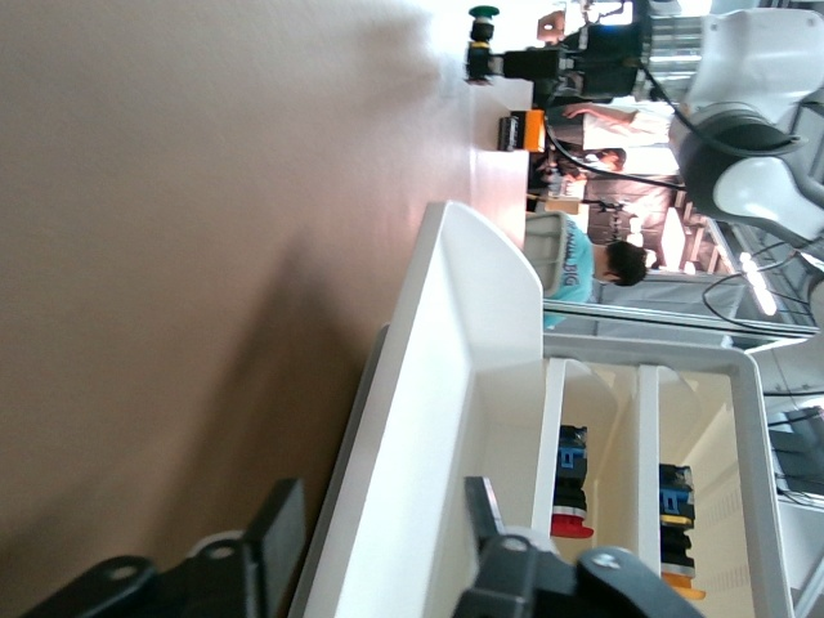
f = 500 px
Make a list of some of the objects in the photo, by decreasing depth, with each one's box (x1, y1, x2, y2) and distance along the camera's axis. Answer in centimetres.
white plastic bin: [290, 202, 543, 618]; 36.0 cm
white plastic bin: [533, 335, 792, 618]; 35.5 cm

